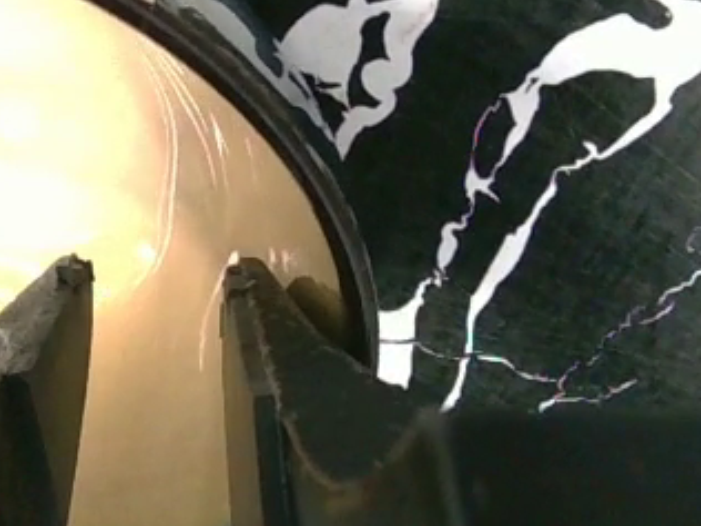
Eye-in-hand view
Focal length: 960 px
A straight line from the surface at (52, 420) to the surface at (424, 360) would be ninety-five millimetres long.
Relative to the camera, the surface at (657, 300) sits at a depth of one hundred seventy millimetres.
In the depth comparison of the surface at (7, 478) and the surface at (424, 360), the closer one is the surface at (7, 478).
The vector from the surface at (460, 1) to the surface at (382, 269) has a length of fifty-three millimetres.
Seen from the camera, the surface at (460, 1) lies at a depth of one hundred fifty millimetres.
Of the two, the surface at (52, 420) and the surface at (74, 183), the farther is the surface at (74, 183).
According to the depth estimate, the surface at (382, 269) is one hundred eighty-two millimetres from the camera.
